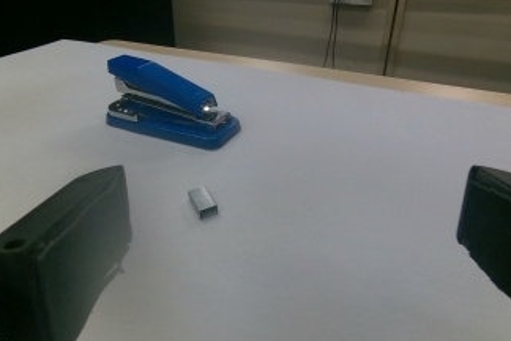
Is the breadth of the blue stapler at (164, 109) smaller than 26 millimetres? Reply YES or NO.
NO
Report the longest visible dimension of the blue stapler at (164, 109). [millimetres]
around 123 millimetres
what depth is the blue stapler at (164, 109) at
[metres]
Roughly 0.316 metres from the viewpoint.
